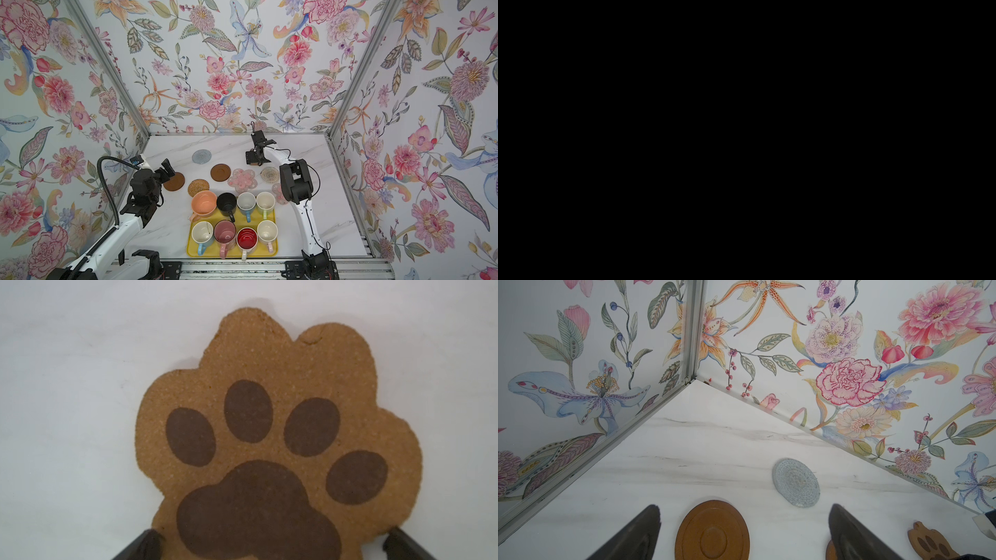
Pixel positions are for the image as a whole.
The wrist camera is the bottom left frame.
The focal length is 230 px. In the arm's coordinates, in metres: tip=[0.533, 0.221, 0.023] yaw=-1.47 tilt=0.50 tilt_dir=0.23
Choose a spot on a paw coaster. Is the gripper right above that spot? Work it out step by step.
Paw coaster: at (270, 436)
Spot straight below the gripper: (268, 543)
Offset right in the image ≈ 0.001 m
Offset up in the image ≈ 0.040 m
Image right, in the arm's axes = (cos(yaw), sin(yaw)) = (cos(-1.47), sin(-1.47)) = (0.101, -0.995)
Image up, in the arm's axes = (-sin(yaw), cos(yaw)) = (0.995, 0.101)
Move = offset right * image right + offset up * image up = 0.001 * (0.101, -0.995) + 0.040 * (0.995, 0.101) = (0.040, 0.003) m
Target = tip + move = (0.533, 0.221) + (0.040, 0.003) = (0.573, 0.224) m
Distance to move = sqrt(0.040^2 + 0.003^2) = 0.040 m
Lined up (within 0.02 m)? 0.040 >= 0.02, so no
